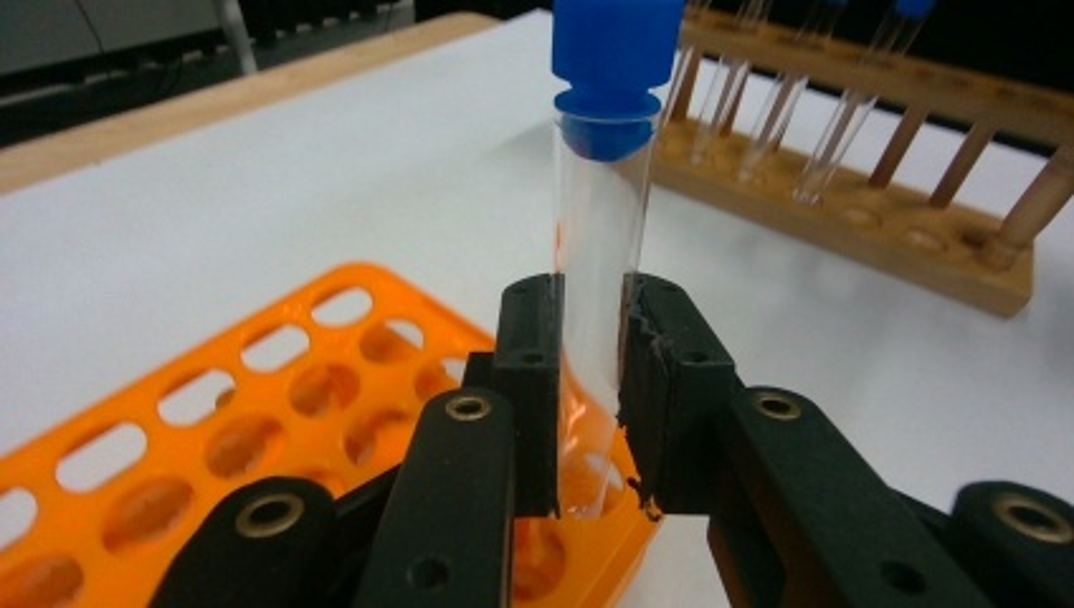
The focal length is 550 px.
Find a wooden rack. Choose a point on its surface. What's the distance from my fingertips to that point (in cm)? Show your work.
Where the fingertips would meet: at (583, 341), depth ≈ 11.4 cm
Wooden rack: at (918, 234), depth ≈ 27.4 cm
Forward = object depth − fingertip depth = 27.4 − 11.4 = 16.0 cm
Right of the fingertips ≈ 18.1 cm
Down from the fingertips ≈ -4.3 cm
Distance = √(forward² + right² + down²) = √(16.0² + 18.1² + (-4.3)²) = 24.5 cm
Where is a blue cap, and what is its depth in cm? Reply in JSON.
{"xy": [614, 34], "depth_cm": 5.5}
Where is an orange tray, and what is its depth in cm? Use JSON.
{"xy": [292, 399], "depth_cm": 14.1}
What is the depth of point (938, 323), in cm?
24.6
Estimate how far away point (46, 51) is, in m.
1.280
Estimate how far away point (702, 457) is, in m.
0.080
